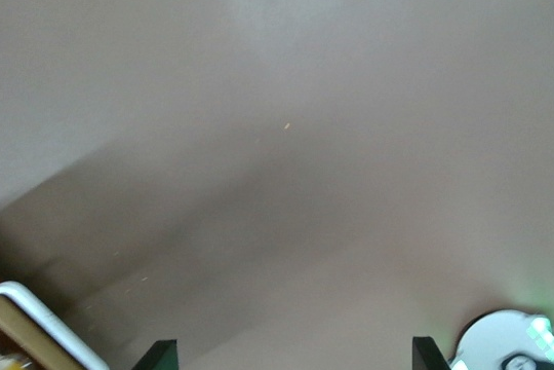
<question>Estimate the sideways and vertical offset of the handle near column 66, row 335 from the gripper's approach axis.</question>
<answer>Left by 28.0 centimetres / down by 12.6 centimetres.</answer>
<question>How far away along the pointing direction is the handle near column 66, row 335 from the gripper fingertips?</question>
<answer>27.5 centimetres.</answer>
